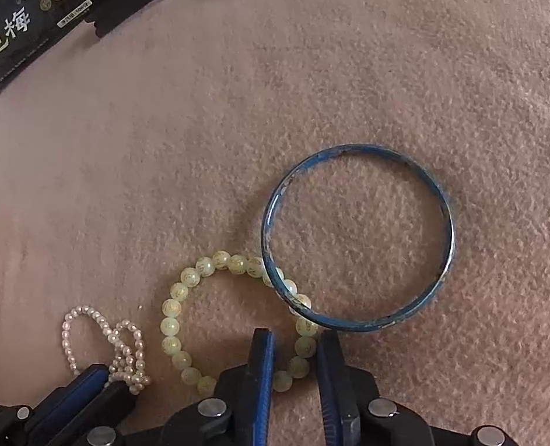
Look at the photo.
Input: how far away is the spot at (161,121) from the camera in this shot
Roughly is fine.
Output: 19 cm
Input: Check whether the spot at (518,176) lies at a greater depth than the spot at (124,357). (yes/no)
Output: No
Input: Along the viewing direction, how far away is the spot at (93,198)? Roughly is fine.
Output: 19 cm
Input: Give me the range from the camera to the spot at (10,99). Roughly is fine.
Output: 32 cm
